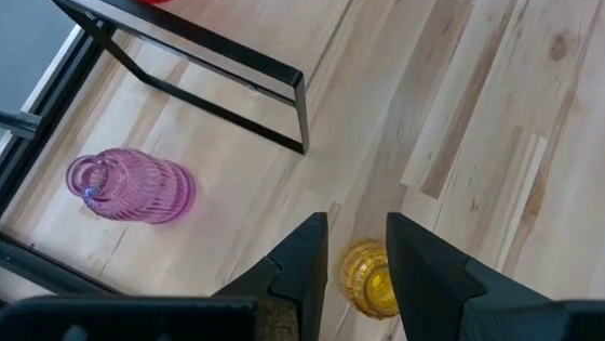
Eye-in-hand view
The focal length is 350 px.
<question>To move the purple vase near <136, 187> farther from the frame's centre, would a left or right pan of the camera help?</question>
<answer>Right</answer>
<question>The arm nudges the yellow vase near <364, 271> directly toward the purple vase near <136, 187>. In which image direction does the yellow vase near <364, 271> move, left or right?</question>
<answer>Left</answer>
